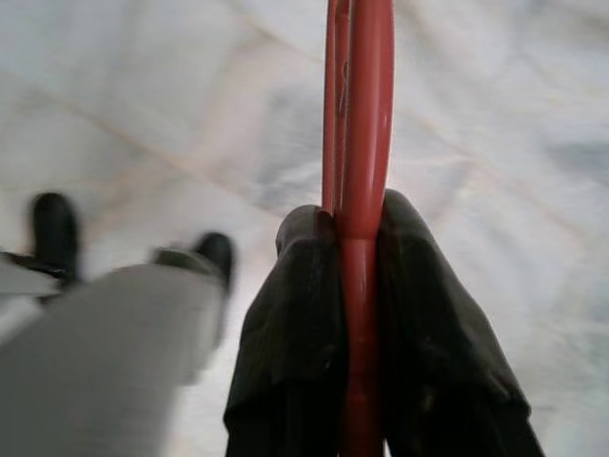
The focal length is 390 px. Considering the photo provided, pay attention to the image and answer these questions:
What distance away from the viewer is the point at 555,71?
762mm

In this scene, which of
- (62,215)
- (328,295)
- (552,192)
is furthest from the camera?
(552,192)

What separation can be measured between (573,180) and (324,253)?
34.93 inches

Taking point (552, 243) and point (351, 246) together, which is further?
point (552, 243)

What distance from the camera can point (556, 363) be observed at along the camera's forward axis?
785 mm

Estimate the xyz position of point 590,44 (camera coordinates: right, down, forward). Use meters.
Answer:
(0.587, -0.369, 0.787)

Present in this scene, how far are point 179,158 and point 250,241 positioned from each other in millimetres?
170

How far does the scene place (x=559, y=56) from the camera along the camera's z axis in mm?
767

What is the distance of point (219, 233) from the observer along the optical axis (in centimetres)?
60.9

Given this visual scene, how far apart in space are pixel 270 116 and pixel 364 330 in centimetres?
57.0

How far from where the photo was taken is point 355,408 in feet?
0.21

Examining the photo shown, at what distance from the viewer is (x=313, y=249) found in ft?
0.23

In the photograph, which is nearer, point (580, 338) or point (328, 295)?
point (328, 295)

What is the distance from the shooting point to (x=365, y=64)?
71 millimetres

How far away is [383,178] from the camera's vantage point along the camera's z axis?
0.240 feet

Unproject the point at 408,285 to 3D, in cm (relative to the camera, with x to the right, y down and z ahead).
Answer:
(1.7, 1.0, 6.1)

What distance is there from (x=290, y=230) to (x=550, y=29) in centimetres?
92.9
